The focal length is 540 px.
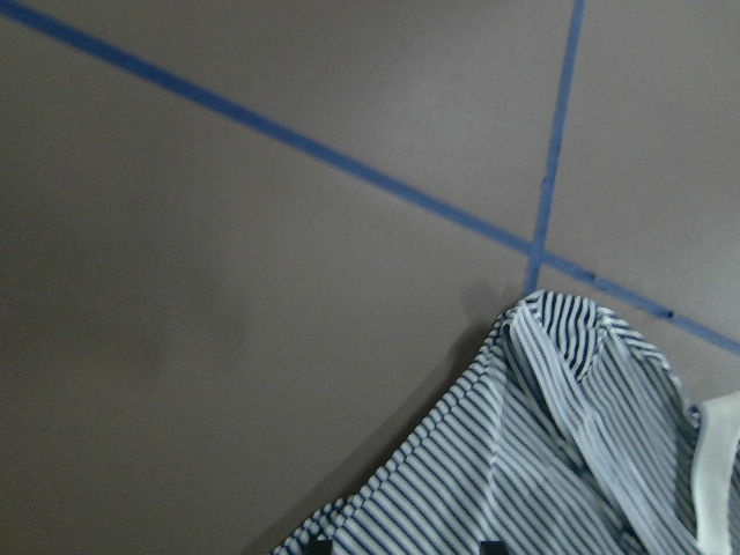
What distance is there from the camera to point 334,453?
0.906 ft

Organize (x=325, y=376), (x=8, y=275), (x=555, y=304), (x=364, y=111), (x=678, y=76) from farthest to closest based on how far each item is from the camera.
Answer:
(x=678, y=76) > (x=555, y=304) > (x=364, y=111) > (x=325, y=376) > (x=8, y=275)

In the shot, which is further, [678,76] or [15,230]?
[678,76]

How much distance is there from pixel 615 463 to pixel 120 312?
1.010 feet

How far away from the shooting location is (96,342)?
241 mm

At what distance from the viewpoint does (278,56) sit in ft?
0.986

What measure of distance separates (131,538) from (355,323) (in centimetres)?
14.4

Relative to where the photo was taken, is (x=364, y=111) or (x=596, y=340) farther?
(x=596, y=340)

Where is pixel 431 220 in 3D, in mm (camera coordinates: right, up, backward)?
(37, 36, -323)

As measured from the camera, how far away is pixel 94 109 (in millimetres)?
257

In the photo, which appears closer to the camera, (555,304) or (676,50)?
(555,304)

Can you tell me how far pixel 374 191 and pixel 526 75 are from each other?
15.4 cm

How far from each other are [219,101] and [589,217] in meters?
0.254

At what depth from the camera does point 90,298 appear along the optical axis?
0.243 metres

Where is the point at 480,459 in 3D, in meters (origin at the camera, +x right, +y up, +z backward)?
(0.061, -0.100, -0.300)

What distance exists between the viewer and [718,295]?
421 millimetres

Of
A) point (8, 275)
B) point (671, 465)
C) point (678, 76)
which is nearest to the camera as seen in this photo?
point (8, 275)

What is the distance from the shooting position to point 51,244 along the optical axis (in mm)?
240

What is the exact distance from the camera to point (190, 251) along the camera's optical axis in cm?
26.4

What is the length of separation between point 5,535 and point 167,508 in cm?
6.2

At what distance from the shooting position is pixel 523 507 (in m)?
0.309

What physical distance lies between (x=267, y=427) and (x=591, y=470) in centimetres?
20.4

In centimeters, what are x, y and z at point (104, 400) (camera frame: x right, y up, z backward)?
(-11.8, -5.3, -23.9)
